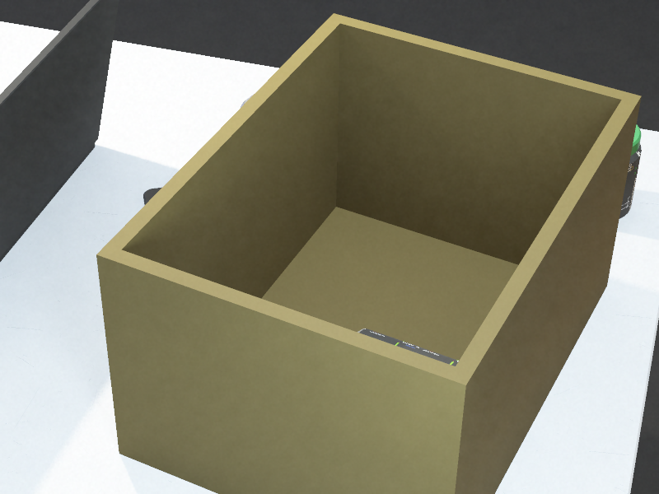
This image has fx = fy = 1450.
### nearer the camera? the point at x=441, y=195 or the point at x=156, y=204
point at x=156, y=204

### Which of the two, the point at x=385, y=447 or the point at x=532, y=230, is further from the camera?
point at x=532, y=230

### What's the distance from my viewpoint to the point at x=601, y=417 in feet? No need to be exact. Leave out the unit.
4

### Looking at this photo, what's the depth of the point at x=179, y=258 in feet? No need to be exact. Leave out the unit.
4

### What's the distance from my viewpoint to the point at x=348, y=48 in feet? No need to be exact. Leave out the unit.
4

